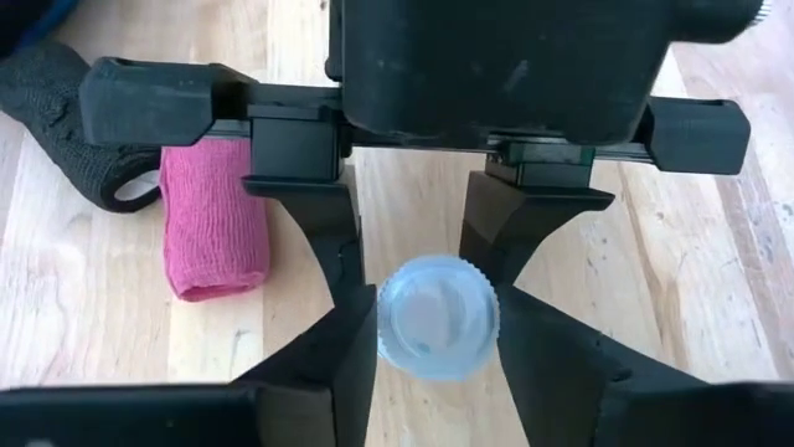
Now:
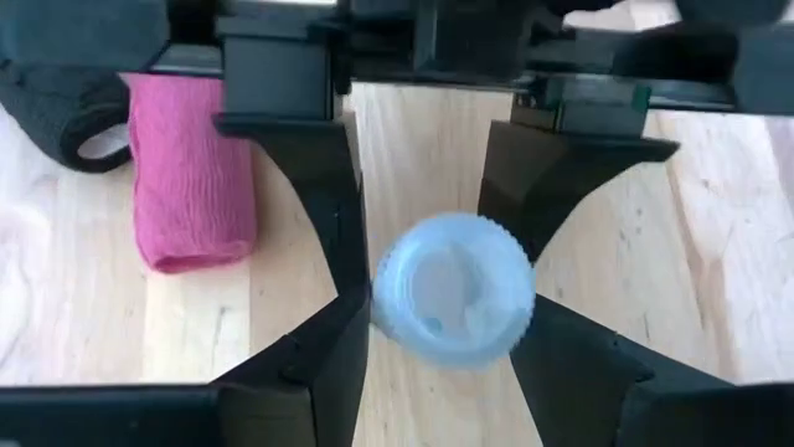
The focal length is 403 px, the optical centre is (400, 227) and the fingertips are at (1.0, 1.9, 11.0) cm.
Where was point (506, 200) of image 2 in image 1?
[481, 240]
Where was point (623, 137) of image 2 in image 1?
[571, 190]
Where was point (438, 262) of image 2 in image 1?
[423, 297]
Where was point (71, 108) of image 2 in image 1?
[111, 159]
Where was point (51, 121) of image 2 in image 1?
[93, 169]
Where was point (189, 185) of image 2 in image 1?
[214, 225]
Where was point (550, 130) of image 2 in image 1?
[513, 184]
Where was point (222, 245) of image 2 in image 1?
[241, 275]
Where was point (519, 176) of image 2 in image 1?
[490, 221]
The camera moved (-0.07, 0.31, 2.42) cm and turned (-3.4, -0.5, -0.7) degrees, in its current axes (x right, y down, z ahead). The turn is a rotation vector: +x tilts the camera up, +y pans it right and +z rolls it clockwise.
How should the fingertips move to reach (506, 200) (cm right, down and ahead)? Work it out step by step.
In image 1: (481, 240)
Lens distortion: small
Without the rotation = (481, 240) rotated by (3.4, 0.5, 0.7) degrees = (485, 217)
Disparity in x = 485 - 506 = -21 px
Pixels from centre = 485 - 400 = 85 px
Depth = (focal length × move right - pixels from centre × move ahead) / disparity = (403 × (-0.07) - 85 × 2.42) / (-21) = (-28.21 - 205.7) / (-21) = -233.91 / (-21) = 11.1 cm
Right of the camera = (x - centre x) × depth / focal length = (506 - 400) × 11.1 / 403 = 2.9 cm
Down from the camera = (y - centre y) × depth / focal length = (200 - 227) × 11.1 / 403 = -0.7 cm
Offset = (right, down, depth) - fingertips = (2.9, -0.7, 11.1) - (1.0, 1.9, 11.0) = (1.9, -2.6, 0.1) cm
Would the fingertips close on that exact spot? no
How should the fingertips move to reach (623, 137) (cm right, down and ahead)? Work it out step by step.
In image 1: (571, 190)
Lens distortion: small
Without the rotation = (571, 190) rotated by (3.4, 0.5, 0.7) degrees = (577, 168)
Disparity in x = 577 - 623 = -46 px
Pixels from centre = 577 - 400 = 177 px
Depth = (focal length × move right - pixels from centre × move ahead) / disparity = (403 × (-0.07) - 177 × 2.42) / (-46) = (-28.21 - 428.34) / (-46) = -456.55 / (-46) = 9.9 cm
Right of the camera = (x - centre x) × depth / focal length = (623 - 400) × 9.9 / 403 = 5.5 cm
Down from the camera = (y - centre y) × depth / focal length = (137 - 227) × 9.9 / 403 = -2.2 cm
Offset = (right, down, depth) - fingertips = (5.5, -2.2, 9.9) - (1.0, 1.9, 11.0) = (4.5, -4.1, -1.1) cm
Would the fingertips close on that exact spot? no
